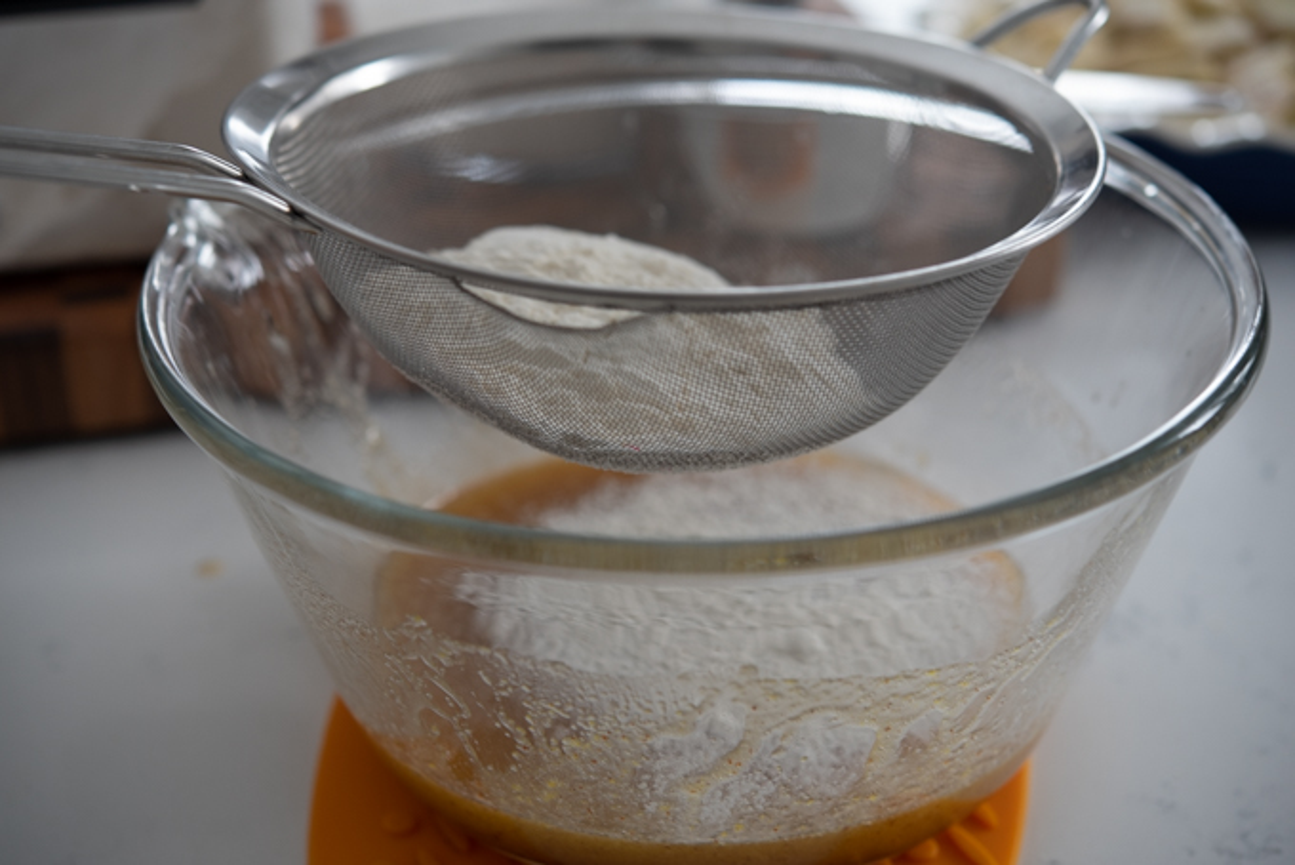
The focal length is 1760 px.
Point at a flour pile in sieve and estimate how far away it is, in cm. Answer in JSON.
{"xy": [667, 372], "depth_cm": 32.5}
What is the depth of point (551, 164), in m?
0.421
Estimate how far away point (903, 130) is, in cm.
40.7
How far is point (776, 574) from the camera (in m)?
0.260
